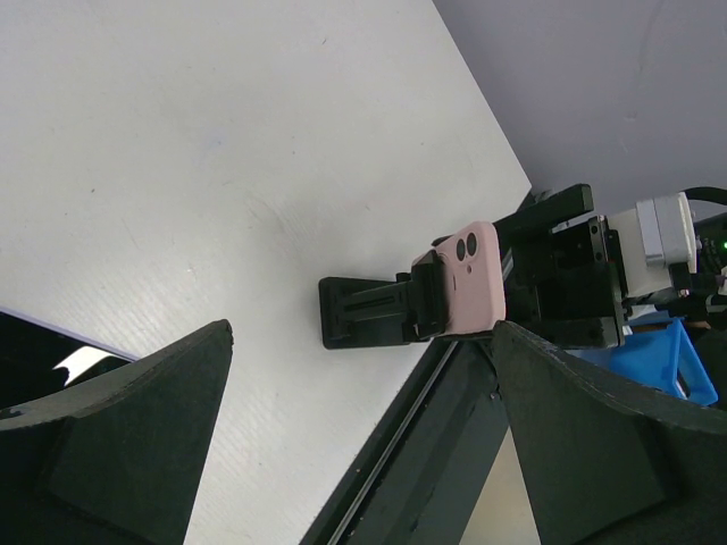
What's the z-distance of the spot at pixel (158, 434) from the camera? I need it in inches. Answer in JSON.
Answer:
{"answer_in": 3.9}
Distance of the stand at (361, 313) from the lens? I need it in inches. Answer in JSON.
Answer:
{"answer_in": 15.5}
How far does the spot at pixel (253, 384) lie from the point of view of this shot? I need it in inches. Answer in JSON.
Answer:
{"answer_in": 14.4}
